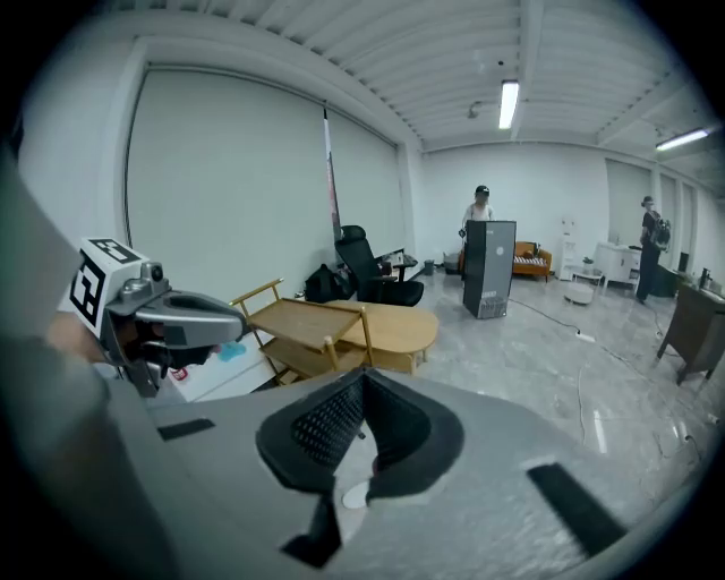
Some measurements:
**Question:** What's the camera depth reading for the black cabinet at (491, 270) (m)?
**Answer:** From the viewpoint of this photo, the black cabinet at (491, 270) is 1.54 metres away.

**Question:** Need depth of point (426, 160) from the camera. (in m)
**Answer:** Looking through the camera, point (426, 160) is about 3.34 metres away.

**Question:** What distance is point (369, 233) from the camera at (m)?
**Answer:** Looking through the camera, point (369, 233) is about 2.36 metres away.

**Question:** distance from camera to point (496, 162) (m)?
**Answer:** The distance between the camera and point (496, 162) comes out to 2.53 metres.

